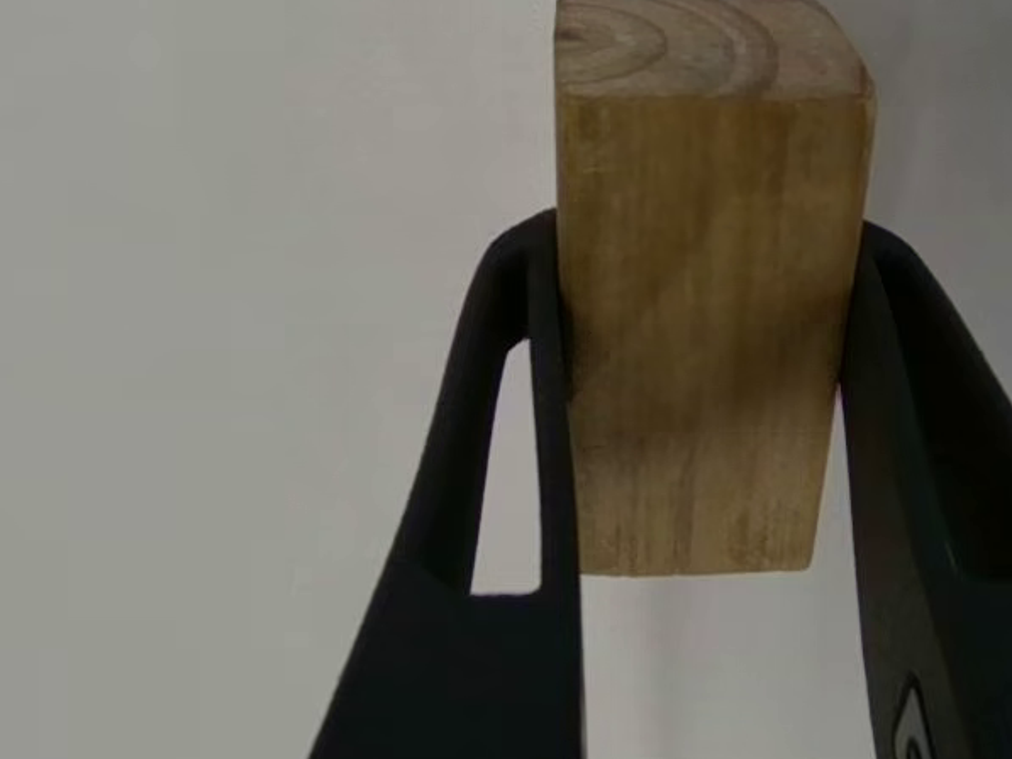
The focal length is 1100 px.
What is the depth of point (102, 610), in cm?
24.7
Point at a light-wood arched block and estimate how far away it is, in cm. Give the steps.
Pixel: (706, 285)
Endpoints: (560, 286), (851, 286)
Apparent size = 851 - 560 = 291 px
Actual size ≈ 2.9 cm
Depth = focal length × actual size / apparent size = 1100 × 2.9 / 291 = 11.0 cm
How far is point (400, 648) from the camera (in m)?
0.075
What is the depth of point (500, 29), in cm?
15.3
